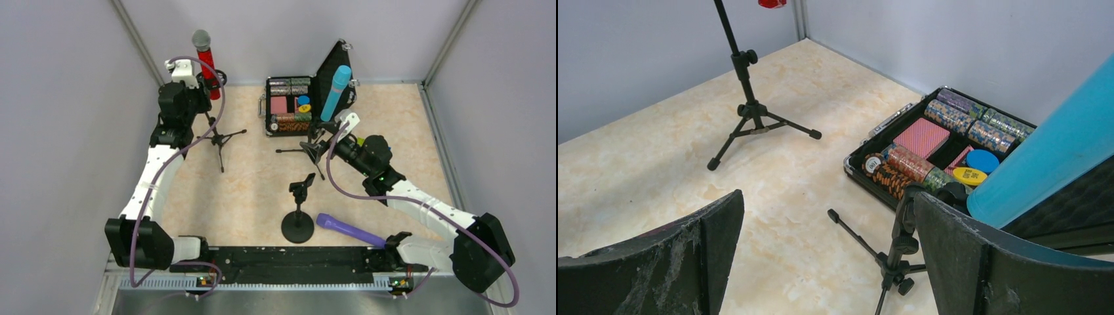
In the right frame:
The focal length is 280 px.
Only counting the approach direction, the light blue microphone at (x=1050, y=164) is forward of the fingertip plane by 1.4 cm.
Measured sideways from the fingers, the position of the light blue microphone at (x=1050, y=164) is 11.8 cm to the right.
